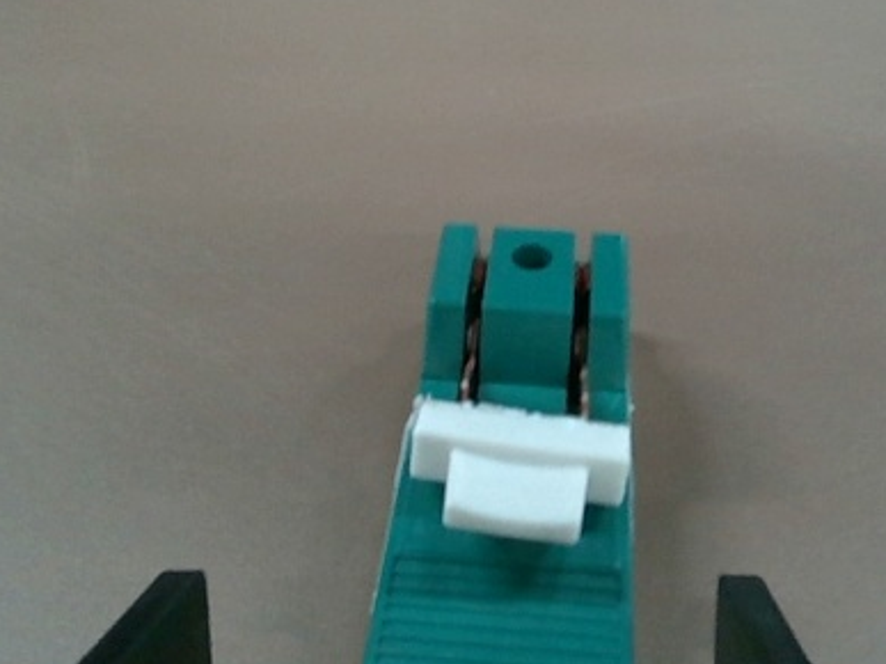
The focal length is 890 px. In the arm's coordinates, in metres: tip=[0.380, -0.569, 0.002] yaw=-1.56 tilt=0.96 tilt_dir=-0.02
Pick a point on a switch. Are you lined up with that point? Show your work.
Switch: pixel (511, 525)
Spot straight below the gripper: (461, 627)
Gap right in the picture ~ 0.008 m
Gap up in the picture ~ 0.000 m
Picture right, in the arm's axes = (cos(yaw), sin(yaw)) = (cos(-1.56), sin(-1.56)) = (0.011, -1.000)
Picture up, in the arm's axes = (-sin(yaw), cos(yaw)) = (1.000, 0.011)
Move = gap right * picture right + gap up * picture up = 0.008 * (0.011, -1.000) + 0.000 * (1.000, 0.011) = (0.000, -0.008) m
New position = tip + move = (0.380, -0.569) + (0.000, -0.008) = (0.380, -0.577) m
Distance to move = sqrt(0.000**2 + (-0.008)**2) = 0.008 m
Lined up (within 0.02 m)? 0.008 < 0.02, so yes
